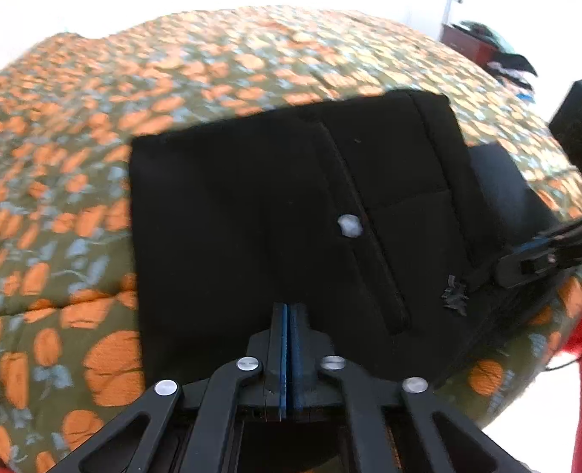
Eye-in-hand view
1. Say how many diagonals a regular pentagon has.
A regular pentagon has five diagonals.
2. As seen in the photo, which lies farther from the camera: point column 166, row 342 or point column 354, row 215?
point column 354, row 215
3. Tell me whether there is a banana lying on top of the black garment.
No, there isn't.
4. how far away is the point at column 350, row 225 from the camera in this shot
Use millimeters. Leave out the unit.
135
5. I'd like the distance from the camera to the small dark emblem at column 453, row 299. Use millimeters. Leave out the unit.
130
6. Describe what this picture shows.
A robot gripper is over a folded black garment lying on a cloth with an orange, green and cream pattern, with part of another dark gripper visible at the right edge.
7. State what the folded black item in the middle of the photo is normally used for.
It is a piece of clothing, normally worn to cover the body.
